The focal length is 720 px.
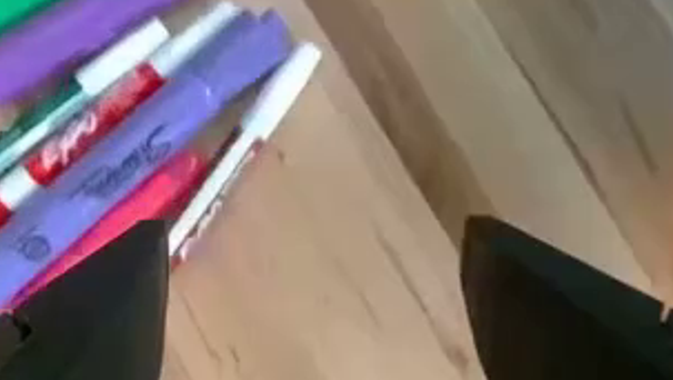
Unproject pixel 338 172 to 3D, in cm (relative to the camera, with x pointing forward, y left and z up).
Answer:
(22.1, 0.0, 0.6)

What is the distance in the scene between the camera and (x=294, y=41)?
0.712 ft

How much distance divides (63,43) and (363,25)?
90mm

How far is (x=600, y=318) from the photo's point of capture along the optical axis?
0.252ft

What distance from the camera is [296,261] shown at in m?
0.22

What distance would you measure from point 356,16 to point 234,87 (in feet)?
0.14

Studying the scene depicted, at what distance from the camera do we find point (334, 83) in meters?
0.22

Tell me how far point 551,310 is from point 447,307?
0.14 metres

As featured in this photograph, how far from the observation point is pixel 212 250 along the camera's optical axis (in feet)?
0.73

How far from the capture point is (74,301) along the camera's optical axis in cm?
7.6

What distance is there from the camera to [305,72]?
0.702ft

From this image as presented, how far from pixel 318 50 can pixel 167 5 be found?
0.05m

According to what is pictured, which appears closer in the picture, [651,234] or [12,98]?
[12,98]

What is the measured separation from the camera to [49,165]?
0.684 feet

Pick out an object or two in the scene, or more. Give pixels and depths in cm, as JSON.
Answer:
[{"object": "markers", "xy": [83, 94], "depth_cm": 20.9}]

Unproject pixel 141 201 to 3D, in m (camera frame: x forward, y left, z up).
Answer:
(0.211, 0.058, -0.003)

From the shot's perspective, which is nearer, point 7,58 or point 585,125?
point 7,58
